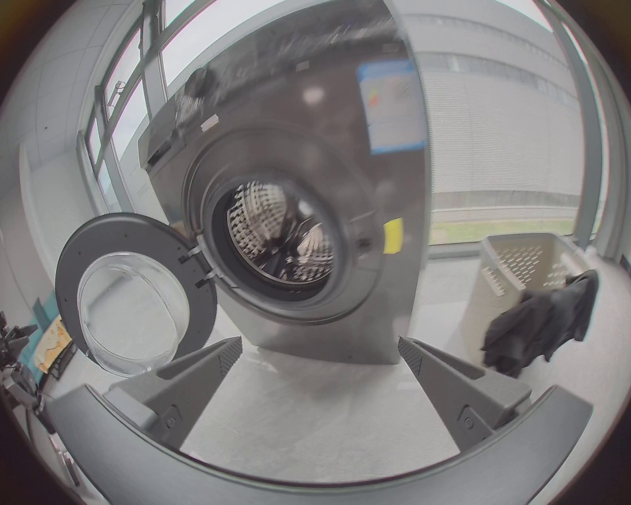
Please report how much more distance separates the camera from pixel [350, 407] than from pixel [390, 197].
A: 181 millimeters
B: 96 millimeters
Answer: A
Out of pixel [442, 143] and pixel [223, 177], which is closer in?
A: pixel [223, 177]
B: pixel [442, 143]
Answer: A
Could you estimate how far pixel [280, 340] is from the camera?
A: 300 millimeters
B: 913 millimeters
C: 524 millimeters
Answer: C
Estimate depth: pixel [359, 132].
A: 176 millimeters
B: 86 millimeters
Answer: A
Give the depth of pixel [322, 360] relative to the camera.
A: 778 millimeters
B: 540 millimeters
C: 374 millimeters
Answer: B
